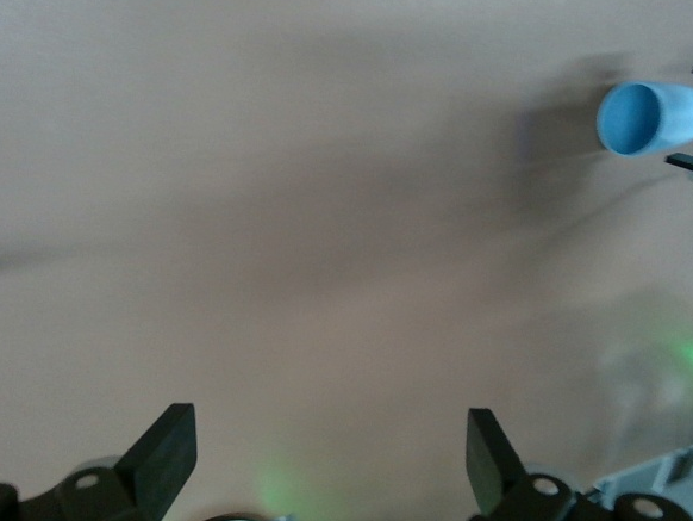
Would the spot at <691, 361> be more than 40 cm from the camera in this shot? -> yes
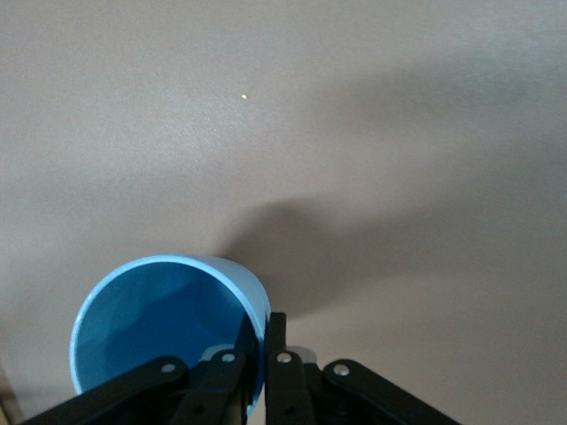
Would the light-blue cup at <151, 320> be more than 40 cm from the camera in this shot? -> no
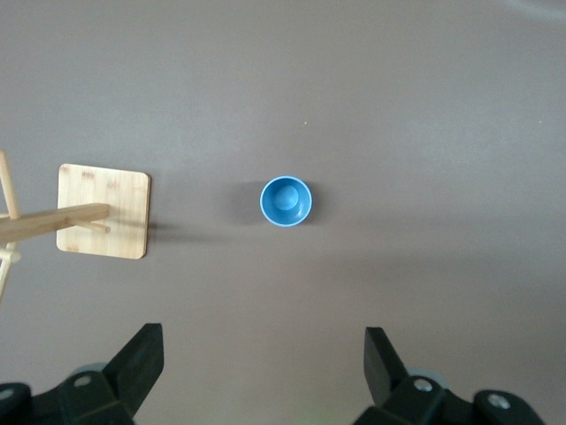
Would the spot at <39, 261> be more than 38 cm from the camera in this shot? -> yes
